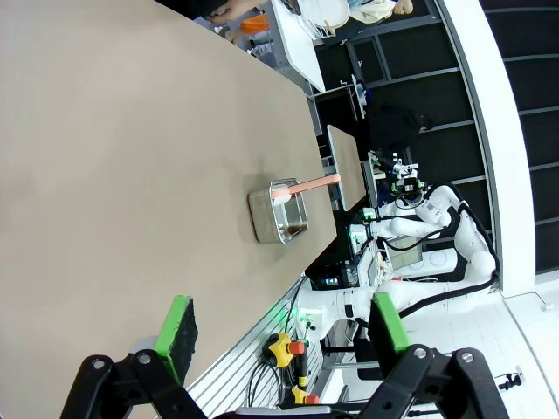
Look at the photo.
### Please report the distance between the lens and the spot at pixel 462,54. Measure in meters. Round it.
3.7

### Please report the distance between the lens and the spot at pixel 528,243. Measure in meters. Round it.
3.8

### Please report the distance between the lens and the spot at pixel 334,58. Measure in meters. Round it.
4.3

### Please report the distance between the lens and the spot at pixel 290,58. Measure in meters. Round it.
1.1

